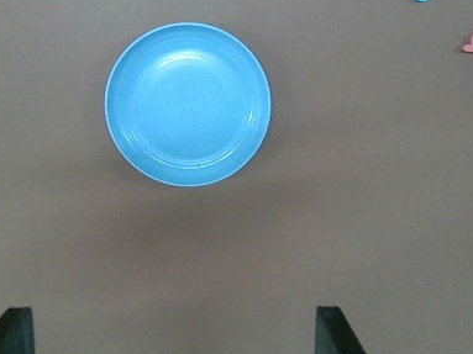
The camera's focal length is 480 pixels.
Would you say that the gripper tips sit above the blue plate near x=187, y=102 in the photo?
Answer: no
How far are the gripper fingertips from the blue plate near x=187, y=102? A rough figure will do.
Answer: 44 cm
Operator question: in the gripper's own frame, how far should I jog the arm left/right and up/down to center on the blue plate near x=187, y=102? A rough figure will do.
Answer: left: 1 cm / up: 7 cm
